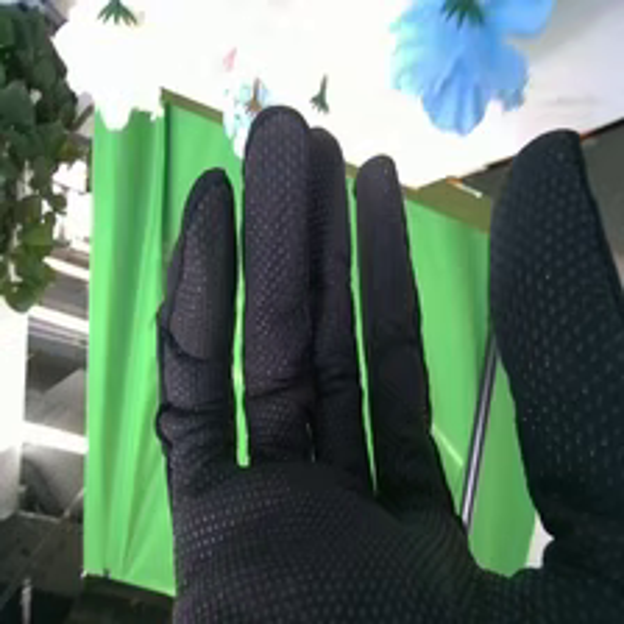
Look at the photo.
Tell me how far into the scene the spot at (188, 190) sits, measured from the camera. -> 47.7 in.
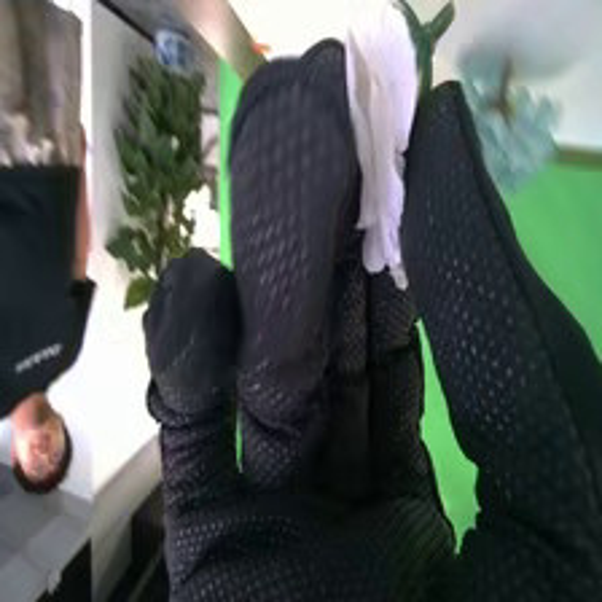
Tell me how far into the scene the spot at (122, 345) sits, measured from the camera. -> 106.6 in.
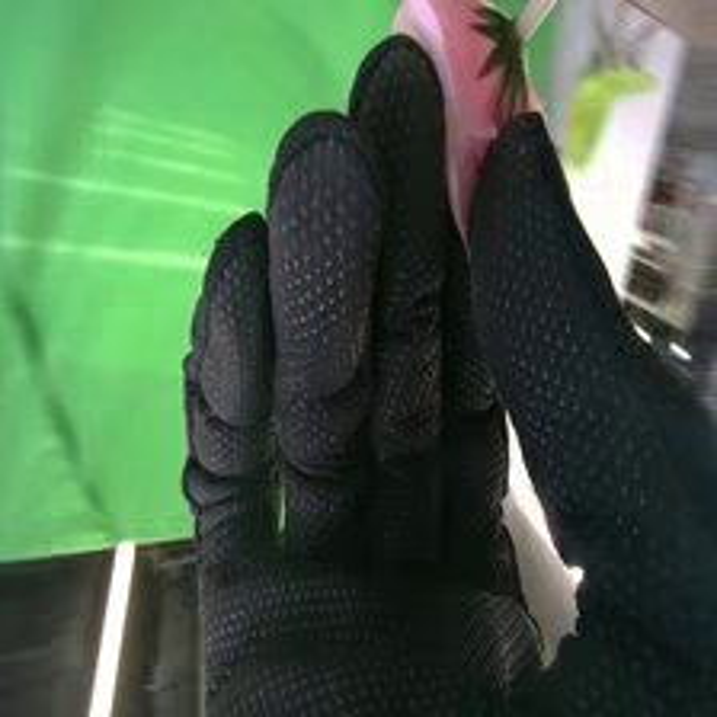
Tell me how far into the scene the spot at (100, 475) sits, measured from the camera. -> 42.4 in.
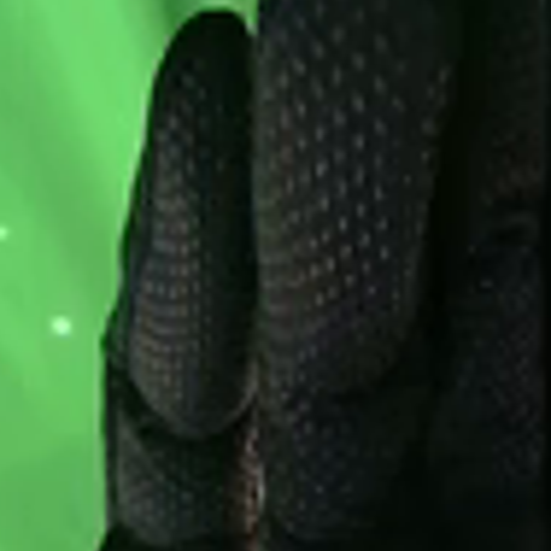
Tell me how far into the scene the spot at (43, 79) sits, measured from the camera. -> 45.4 in.
